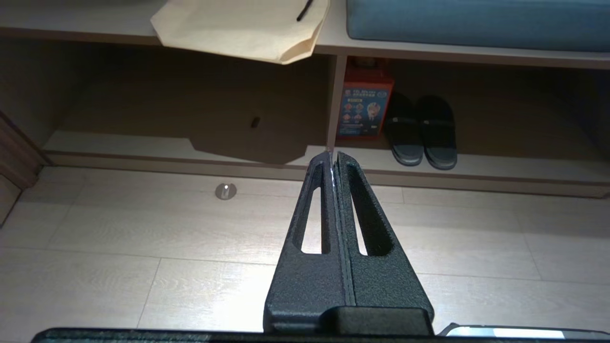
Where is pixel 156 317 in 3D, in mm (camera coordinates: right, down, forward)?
(-325, 309, 673)

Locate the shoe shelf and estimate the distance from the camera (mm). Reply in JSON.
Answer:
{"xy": [500, 165], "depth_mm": 853}

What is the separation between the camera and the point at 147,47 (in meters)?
1.108

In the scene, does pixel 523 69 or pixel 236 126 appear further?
pixel 523 69

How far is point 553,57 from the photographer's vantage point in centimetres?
55.8

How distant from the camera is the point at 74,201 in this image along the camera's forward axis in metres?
0.833

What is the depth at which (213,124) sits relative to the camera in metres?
0.914

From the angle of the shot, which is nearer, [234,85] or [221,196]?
[221,196]

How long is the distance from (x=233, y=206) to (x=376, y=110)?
457 millimetres

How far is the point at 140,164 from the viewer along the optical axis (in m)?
0.864

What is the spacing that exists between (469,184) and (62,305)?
1049mm

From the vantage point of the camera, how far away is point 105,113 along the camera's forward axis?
926mm

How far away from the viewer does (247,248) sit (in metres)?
0.771

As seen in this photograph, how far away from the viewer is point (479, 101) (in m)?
0.998

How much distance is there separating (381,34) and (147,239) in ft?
2.338

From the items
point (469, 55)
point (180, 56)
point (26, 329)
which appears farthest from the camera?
point (180, 56)

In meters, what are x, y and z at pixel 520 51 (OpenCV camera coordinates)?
(0.395, -0.229, 0.566)

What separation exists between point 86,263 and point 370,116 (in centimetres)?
79.5
